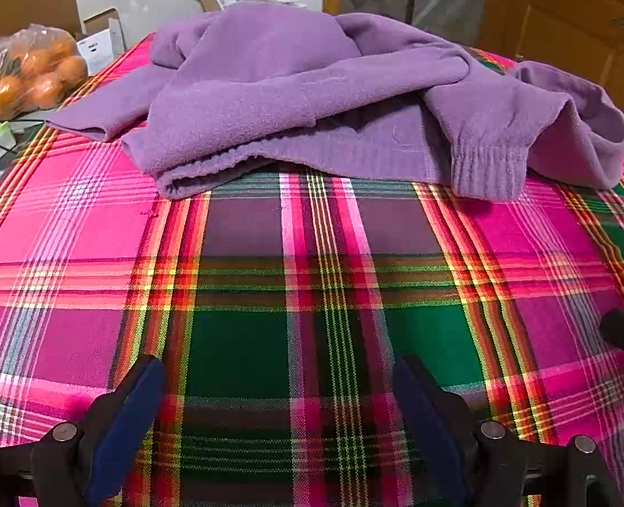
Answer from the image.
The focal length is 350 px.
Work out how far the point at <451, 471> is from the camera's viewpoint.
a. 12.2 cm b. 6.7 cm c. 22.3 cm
b
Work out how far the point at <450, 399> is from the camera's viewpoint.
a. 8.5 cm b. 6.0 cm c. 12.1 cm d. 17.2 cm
a
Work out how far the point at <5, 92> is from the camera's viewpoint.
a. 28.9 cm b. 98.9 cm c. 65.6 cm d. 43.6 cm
a
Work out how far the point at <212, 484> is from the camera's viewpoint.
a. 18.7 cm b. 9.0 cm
b
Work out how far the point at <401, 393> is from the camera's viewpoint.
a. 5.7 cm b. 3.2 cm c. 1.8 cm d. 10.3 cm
d
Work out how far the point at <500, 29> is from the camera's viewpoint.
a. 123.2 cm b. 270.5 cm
a
